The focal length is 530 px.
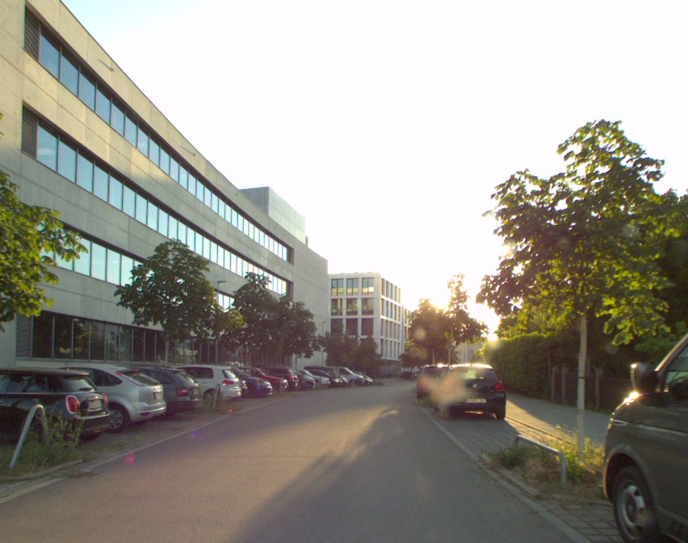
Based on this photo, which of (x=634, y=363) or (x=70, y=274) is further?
(x=70, y=274)

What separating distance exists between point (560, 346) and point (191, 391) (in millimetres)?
15085

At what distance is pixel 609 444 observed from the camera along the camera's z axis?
4517 millimetres

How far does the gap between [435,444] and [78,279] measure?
17.2m

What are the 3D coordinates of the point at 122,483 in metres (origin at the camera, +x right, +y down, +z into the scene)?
(-2.84, 2.65, 6.22)

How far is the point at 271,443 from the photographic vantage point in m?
9.54

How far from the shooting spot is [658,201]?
644cm

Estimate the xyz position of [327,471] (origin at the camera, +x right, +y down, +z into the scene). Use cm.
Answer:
(-24, 276, 702)

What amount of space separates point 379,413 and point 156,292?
26.0 ft

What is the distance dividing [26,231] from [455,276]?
1424 centimetres

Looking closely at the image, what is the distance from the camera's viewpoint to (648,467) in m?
3.80

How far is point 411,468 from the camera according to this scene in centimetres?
719

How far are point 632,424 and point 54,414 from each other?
26.1 ft

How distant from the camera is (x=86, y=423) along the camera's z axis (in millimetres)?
8156

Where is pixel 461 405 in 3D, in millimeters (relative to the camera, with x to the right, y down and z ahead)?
(3022, 3440, 13406)

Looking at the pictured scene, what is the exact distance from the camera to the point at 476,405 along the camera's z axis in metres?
13.4

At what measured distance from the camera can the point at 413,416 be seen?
14356mm

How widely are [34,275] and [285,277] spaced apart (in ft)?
142

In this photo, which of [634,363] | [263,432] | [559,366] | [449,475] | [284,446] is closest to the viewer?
[634,363]

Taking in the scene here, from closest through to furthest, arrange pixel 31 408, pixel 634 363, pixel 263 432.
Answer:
pixel 634 363
pixel 31 408
pixel 263 432

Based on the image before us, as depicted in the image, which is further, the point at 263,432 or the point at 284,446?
the point at 263,432

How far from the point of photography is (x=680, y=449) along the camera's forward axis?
3.48 meters

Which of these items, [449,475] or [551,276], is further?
[551,276]
